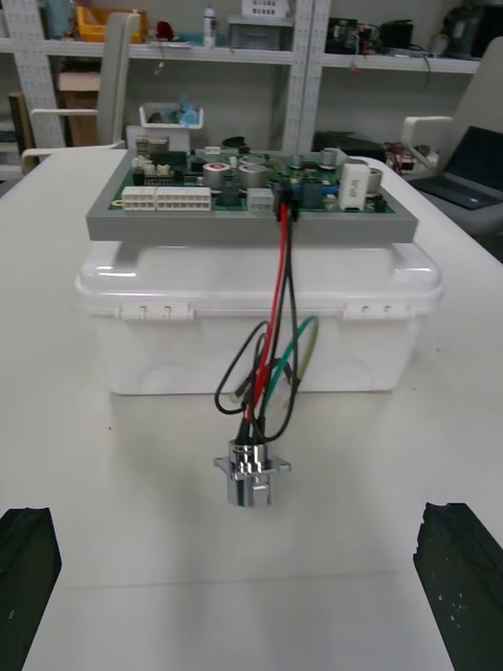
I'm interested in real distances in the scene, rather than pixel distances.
### Measure how far pixel (436, 602) and pixel (219, 663) are from each other.
5.2 inches.

### does the metal socket at (252, 474) sit closer to the lens than pixel (170, 478) does
(Y/N)
Y.

### What's the camera depth reading for pixel (219, 663)?
7.2 inches.

### Please tell me the depth of pixel (85, 584) as seen from the camera.
8.1 inches.

### Are the camera and pixel (436, 602) separated by more than 2 inches? (Y/N)
Y.

